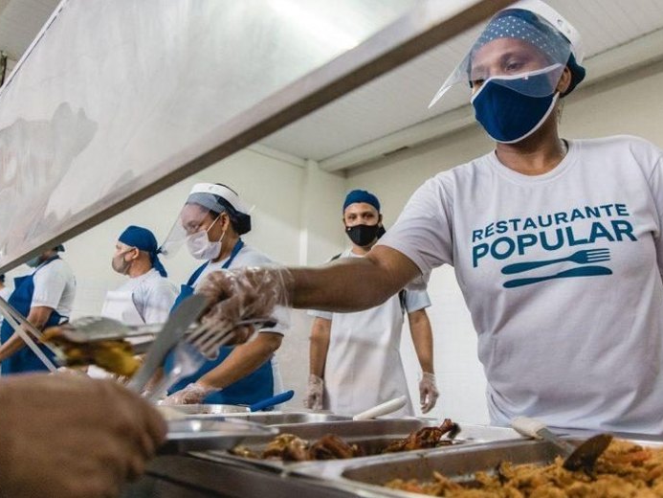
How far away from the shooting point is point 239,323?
33.9 inches

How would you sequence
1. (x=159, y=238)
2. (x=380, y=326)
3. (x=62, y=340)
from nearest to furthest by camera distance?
(x=62, y=340)
(x=380, y=326)
(x=159, y=238)

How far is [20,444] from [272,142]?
5.77 m

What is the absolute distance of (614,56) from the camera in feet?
13.2

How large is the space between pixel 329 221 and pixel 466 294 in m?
5.35

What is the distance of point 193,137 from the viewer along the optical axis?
827 millimetres

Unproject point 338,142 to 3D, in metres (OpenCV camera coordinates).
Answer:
(0.08, -1.16, 5.99)

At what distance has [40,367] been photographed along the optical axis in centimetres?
324

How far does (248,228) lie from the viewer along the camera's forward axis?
8.86 feet

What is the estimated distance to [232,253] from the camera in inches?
99.2

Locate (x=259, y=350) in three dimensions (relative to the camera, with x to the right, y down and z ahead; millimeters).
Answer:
(-271, 386, 2103)

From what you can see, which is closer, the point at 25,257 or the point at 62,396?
the point at 62,396

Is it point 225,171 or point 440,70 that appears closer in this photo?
point 440,70

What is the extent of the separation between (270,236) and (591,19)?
3790mm

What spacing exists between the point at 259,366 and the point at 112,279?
346cm

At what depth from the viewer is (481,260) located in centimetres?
123

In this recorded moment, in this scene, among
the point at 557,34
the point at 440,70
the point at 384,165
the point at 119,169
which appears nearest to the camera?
the point at 119,169

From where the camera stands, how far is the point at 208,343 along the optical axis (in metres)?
0.77

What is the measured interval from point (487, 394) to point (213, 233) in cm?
156

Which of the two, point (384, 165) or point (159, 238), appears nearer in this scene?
point (159, 238)

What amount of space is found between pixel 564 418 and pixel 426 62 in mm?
3532

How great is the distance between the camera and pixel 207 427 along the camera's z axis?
643mm

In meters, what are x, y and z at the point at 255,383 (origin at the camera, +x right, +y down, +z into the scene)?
(-0.32, 0.58, 2.38)
